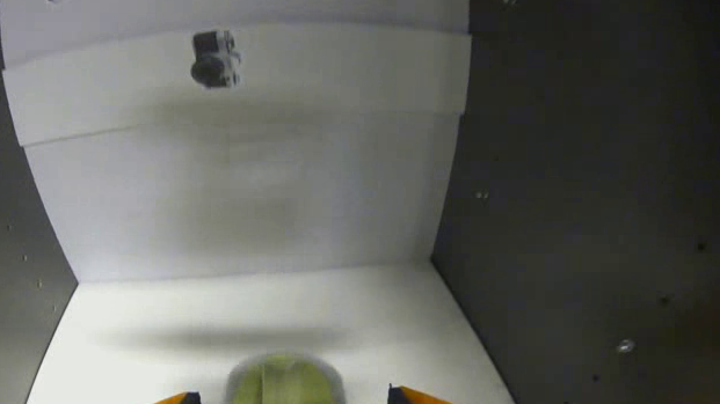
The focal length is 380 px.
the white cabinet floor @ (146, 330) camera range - 0.24 metres.
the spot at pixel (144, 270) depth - 0.29 metres.
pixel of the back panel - (239, 204)
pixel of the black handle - Not visible.
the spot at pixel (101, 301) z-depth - 0.26 metres.
